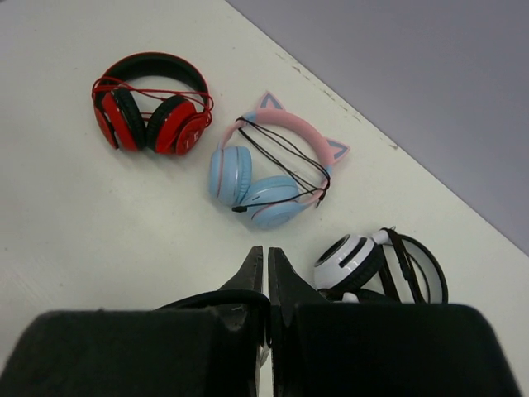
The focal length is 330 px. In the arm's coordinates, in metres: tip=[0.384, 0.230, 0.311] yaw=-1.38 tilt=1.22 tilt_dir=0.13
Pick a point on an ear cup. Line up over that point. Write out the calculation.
Ear cup: at (162, 112)
Spot straight below the gripper: (223, 303)
Error right in the picture ~ -0.096 m
Error up in the picture ~ 0.235 m
Picture right, in the arm's axes = (cos(yaw), sin(yaw)) = (cos(-1.38), sin(-1.38)) = (0.190, -0.982)
Picture up, in the arm's axes = (-sin(yaw), cos(yaw)) = (0.982, 0.190)
Move = error right * picture right + error up * picture up = -0.096 * (0.190, -0.982) + 0.235 * (0.982, 0.190) = (0.213, 0.139) m
Goal = tip + move = (0.384, 0.230) + (0.213, 0.139) = (0.597, 0.369) m
Distance to move = sqrt(0.213**2 + 0.139**2) = 0.254 m
Already lined up (within 0.02 m)? 0.254 >= 0.02, so no
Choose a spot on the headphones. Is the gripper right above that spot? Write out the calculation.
Headphones: at (175, 127)
Spot straight below the gripper: (223, 303)
Error right in the picture ~ -0.078 m
Error up in the picture ~ 0.219 m
Picture right, in the arm's axes = (cos(yaw), sin(yaw)) = (cos(-1.38), sin(-1.38)) = (0.190, -0.982)
Picture up, in the arm's axes = (-sin(yaw), cos(yaw)) = (0.982, 0.190)
Move = error right * picture right + error up * picture up = -0.078 * (0.190, -0.982) + 0.219 * (0.982, 0.190) = (0.200, 0.118) m
Goal = tip + move = (0.384, 0.230) + (0.200, 0.118) = (0.584, 0.348) m
Distance to move = sqrt(0.200**2 + 0.118**2) = 0.232 m
Lined up (within 0.02 m)? 0.232 >= 0.02, so no
